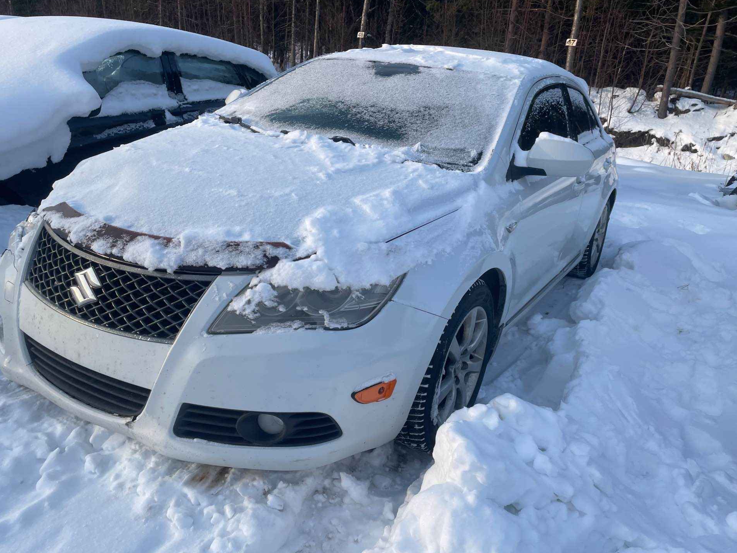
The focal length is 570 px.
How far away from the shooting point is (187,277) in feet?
5.98

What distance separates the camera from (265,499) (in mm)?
1975

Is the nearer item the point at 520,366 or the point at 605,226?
the point at 520,366

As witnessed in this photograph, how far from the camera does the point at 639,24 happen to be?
2241 cm

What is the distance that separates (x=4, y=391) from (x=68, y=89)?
243 cm

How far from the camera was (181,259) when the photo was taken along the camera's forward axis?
182 cm

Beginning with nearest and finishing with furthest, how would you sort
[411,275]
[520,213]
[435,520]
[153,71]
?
[435,520] → [411,275] → [520,213] → [153,71]

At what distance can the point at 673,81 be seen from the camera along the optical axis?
22.0 metres

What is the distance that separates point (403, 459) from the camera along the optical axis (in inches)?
91.7

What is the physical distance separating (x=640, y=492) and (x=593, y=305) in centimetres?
167

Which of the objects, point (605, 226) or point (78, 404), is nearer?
point (78, 404)

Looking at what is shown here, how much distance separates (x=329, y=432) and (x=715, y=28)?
27047 millimetres

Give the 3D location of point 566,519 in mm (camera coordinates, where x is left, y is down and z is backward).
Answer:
(-610, 748, -1762)

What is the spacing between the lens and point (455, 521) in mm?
1604

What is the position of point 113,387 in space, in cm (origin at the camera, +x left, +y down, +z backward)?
(86, 37, -192)

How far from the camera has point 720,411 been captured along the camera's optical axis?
2720mm

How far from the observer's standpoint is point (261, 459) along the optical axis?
6.12 ft

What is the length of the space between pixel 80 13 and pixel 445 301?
3200 centimetres

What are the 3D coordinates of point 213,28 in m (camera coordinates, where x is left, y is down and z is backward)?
(6.49, -10.39, -23.90)

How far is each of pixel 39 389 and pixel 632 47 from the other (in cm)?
2501

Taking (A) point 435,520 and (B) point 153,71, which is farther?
(B) point 153,71

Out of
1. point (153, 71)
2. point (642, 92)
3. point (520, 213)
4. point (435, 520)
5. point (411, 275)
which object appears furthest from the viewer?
point (642, 92)

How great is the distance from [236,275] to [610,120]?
835 inches
